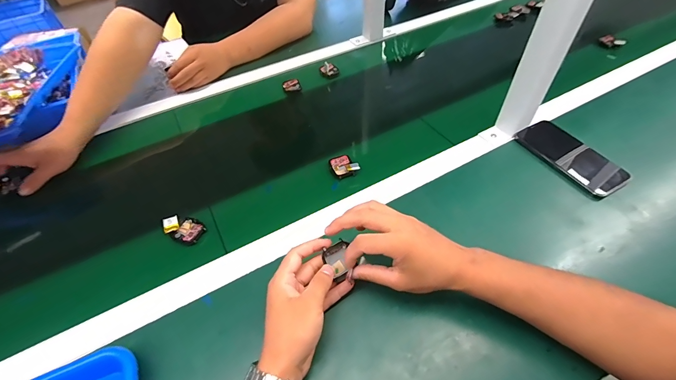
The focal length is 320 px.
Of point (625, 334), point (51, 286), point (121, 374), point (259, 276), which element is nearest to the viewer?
point (625, 334)

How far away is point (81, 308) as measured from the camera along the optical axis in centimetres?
81.8

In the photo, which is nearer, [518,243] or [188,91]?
[518,243]

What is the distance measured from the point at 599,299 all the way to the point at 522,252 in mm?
129

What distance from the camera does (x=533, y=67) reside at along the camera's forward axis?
477 millimetres

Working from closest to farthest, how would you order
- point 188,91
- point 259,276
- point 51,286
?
point 259,276
point 188,91
point 51,286

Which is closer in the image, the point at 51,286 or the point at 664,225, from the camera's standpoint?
the point at 664,225

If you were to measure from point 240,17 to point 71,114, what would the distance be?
469mm

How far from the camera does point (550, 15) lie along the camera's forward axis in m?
0.420

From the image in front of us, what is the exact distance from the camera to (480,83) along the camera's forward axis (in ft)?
3.196

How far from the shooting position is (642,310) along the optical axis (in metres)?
0.302

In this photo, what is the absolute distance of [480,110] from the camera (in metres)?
0.646

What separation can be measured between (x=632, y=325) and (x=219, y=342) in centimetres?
41.6

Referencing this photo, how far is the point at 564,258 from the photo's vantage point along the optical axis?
0.417m

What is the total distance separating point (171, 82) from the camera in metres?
0.676

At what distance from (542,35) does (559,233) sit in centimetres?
27.0

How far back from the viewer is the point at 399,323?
0.367 meters

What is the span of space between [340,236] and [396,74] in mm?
772

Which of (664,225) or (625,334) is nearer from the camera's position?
(625,334)

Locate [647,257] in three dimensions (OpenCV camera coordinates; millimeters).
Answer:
(397, 86, 413)

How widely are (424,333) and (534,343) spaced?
12.3 centimetres

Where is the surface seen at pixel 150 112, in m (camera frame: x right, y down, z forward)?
(-0.383, -0.159, 0.658)

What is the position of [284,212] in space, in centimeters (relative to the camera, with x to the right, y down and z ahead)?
(-8.3, 3.5, 50.2)
